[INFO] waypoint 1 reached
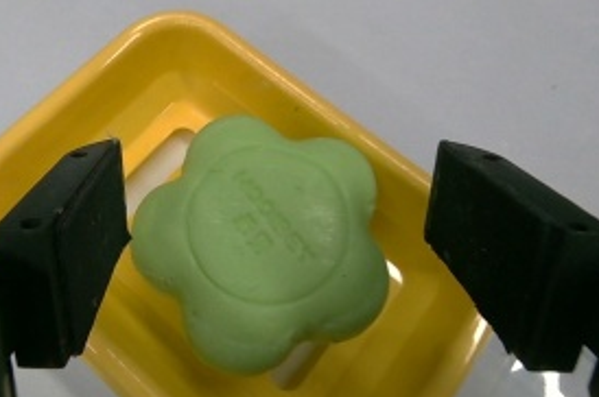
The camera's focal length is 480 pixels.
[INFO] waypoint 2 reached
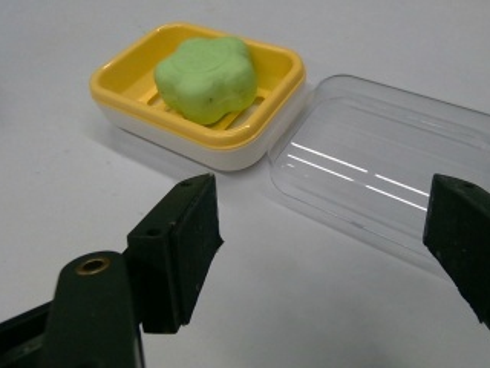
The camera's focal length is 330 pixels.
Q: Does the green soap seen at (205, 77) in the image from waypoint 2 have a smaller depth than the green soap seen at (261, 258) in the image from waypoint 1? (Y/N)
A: N.
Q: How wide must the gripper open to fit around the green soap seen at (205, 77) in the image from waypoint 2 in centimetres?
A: ~6.3cm.
